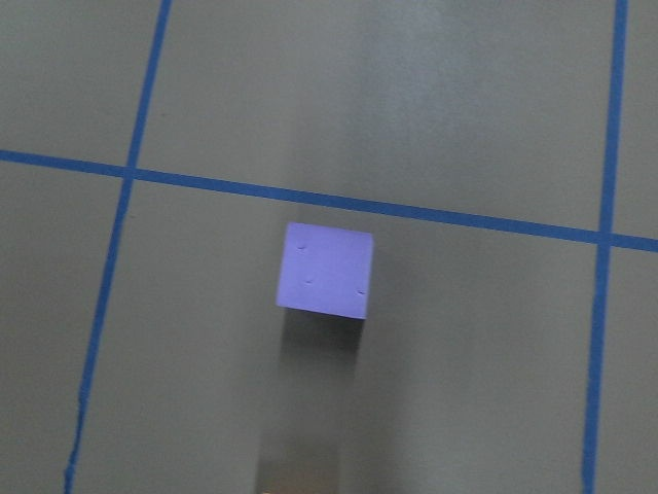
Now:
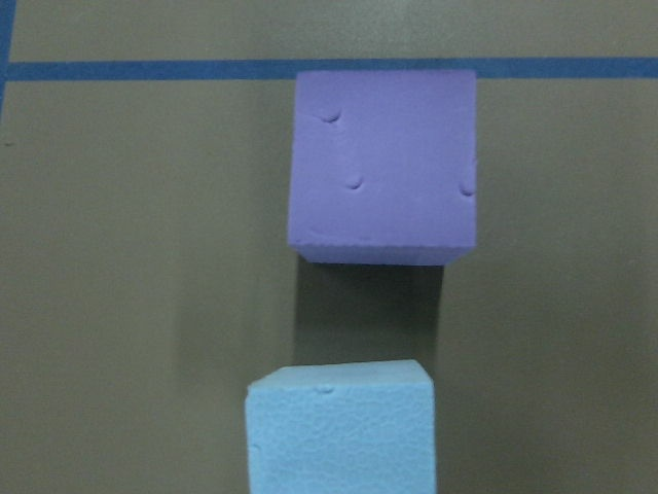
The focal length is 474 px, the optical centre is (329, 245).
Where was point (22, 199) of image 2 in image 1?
[272, 289]
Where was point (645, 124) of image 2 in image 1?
[648, 274]
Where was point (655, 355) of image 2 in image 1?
[642, 413]
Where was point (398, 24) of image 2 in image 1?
[498, 201]
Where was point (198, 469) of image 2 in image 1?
[371, 451]
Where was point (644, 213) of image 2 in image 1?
[642, 328]
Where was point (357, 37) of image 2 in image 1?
[472, 207]
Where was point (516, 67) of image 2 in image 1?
[570, 233]
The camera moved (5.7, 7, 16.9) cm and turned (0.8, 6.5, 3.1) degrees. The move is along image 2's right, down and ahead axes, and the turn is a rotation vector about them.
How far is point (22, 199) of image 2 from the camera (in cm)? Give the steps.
Match in image 1: (272, 289)
Lens distortion: small
With the camera's turn undone = (272, 289) rotated by (-0.8, -6.5, -3.1) degrees = (219, 301)
Shift in x = 219 - 22 = 197 px
Pixels from centre = 219 - 329 = -110 px
Depth = (focal length * move right - pixels from centre * move ahead) / shift = (474 * 5.7 - (-110) * 16.9) / 197 = (2701.8 - (-1859)) / 197 = 4560.8 / 197 = 23.2 cm
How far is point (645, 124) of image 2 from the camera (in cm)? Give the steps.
Match in image 1: (648, 274)
Lens distortion: small
With the camera's turn undone = (648, 274) rotated by (-0.8, -6.5, -3.1) degrees = (576, 264)
Shift in y = 264 - 124 = 140 px
Pixels from centre = 264 - 245 = 19 px
Depth = (focal length * move down - pixels from centre * move ahead) / shift = (474 * 7 - 19 * 16.9) / 140 = (3318 - 321.1) / 140 = 2996.9 / 140 = 21.4 cm
